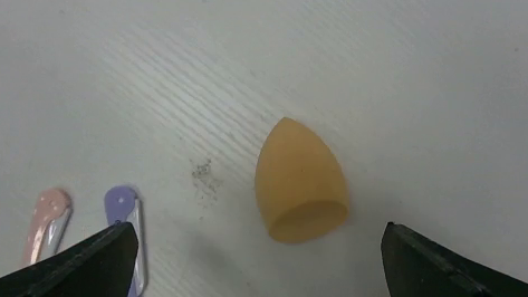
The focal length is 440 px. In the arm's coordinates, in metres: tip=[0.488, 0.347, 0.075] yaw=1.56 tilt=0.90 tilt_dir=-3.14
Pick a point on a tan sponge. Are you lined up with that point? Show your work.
Tan sponge: pixel (299, 183)
Where the gripper would land, going straight down: (259, 222)
Error right in the picture ≈ 0.017 m
Error up in the picture ≈ 0.016 m
Picture right, in the arm's axes = (cos(yaw), sin(yaw)) = (cos(1.56), sin(1.56)) = (0.011, 1.000)
Picture up, in the arm's axes = (-sin(yaw), cos(yaw)) = (-1.000, 0.011)
Move = error right × picture right + error up × picture up = 0.017 × (0.011, 1.000) + 0.016 × (-1.000, 0.011) = (-0.016, 0.017) m
Goal = tip + move = (0.488, 0.347) + (-0.016, 0.017) = (0.472, 0.364) m
Length of the move = √((-0.016)² + 0.017²) = 0.023 m
Lined up (within 0.02 m)? 0.023 ≥ 0.02, so no
